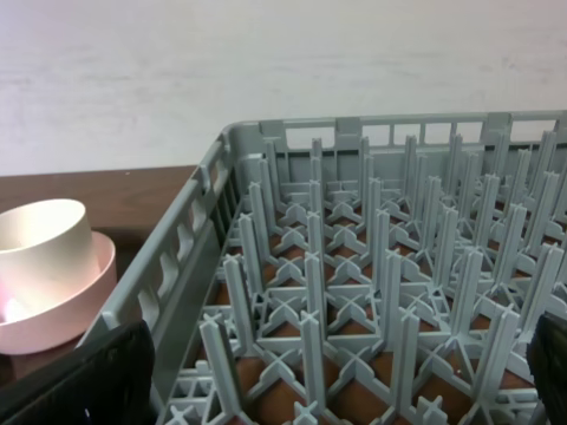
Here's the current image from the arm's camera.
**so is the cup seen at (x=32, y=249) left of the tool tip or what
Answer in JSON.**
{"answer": true}

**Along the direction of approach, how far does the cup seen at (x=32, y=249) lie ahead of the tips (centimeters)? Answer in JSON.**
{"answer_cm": 16.4}

